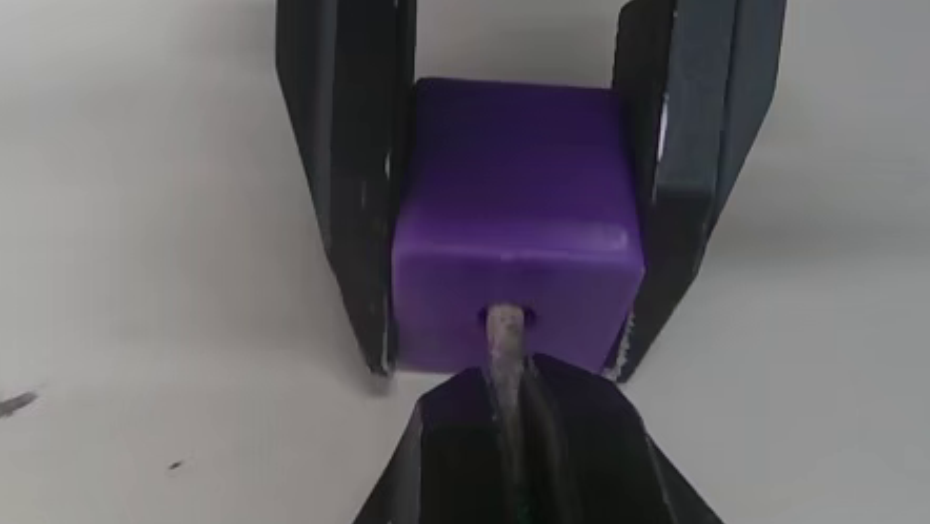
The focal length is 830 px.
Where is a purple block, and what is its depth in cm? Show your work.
Pixel: (520, 215)
Opposite edges: (396, 226), (636, 226)
Apparent size = 636 - 396 = 240 px
True size ~ 2.7 cm
Depth = focal length * true size / apparent size = 830 * 2.7 / 240 = 9.3 cm
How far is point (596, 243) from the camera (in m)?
0.091
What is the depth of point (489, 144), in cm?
10.0
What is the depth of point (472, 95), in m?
0.106
